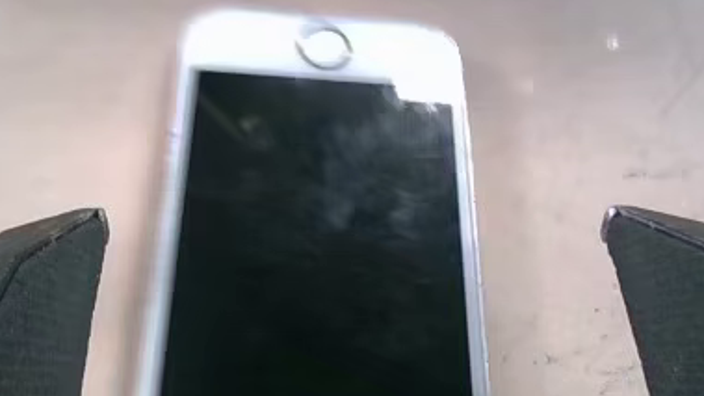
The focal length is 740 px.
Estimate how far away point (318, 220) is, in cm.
12.6
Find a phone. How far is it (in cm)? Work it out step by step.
Pixel: (324, 316)
Endpoints: (142, 329), (483, 329)
Apparent span = 483 - 142 = 341 px
True span ≈ 5.5 cm
Depth = focal length * true span / apparent span = 740 * 5.5 / 341 = 11.9 cm
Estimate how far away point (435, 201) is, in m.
0.129
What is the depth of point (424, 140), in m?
0.134
